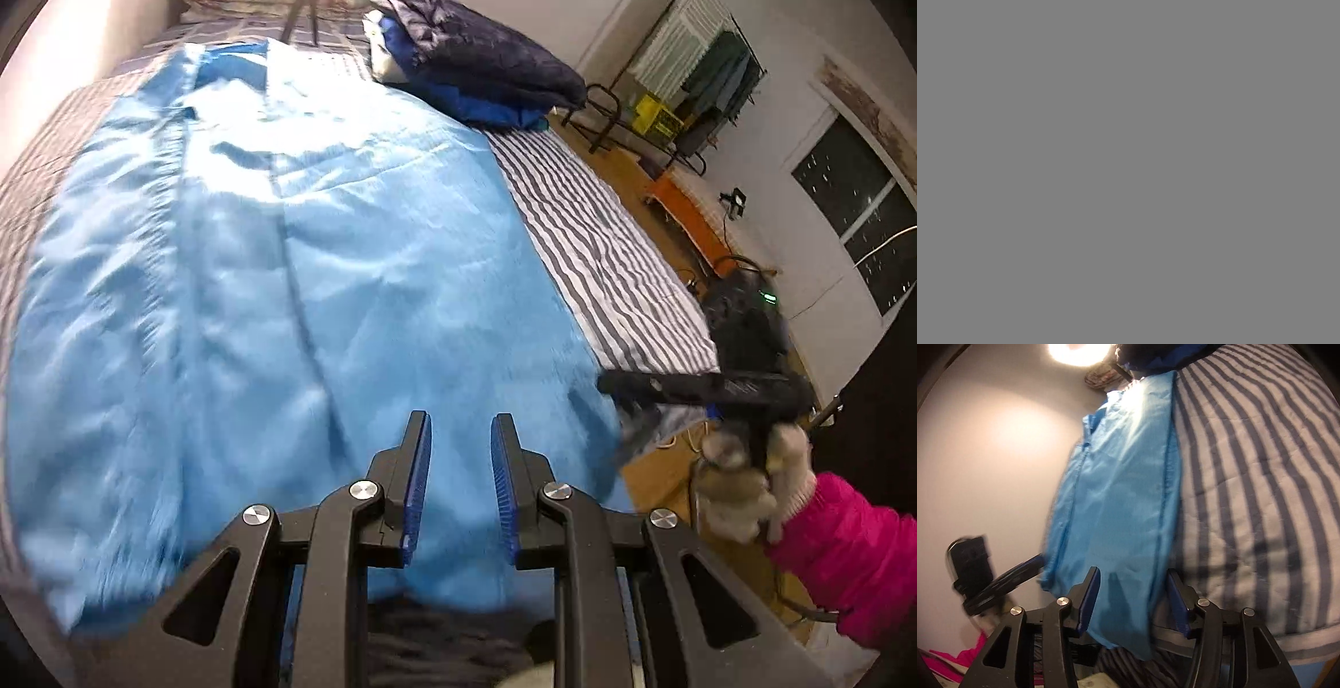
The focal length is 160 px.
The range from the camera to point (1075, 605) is 81 mm.
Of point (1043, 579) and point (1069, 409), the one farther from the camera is point (1069, 409).
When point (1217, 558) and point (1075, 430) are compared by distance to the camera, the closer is point (1217, 558).
